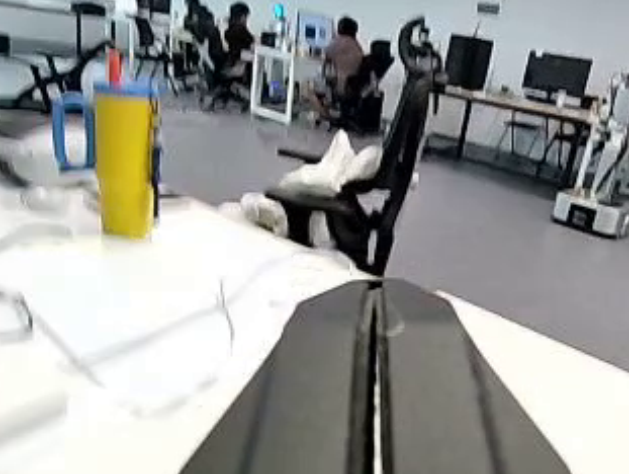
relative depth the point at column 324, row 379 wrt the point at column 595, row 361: -58 centimetres
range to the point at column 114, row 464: 43 centimetres
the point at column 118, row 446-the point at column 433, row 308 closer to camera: the point at column 433, row 308
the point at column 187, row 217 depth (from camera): 91 centimetres
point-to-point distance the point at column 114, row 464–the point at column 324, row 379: 41 centimetres
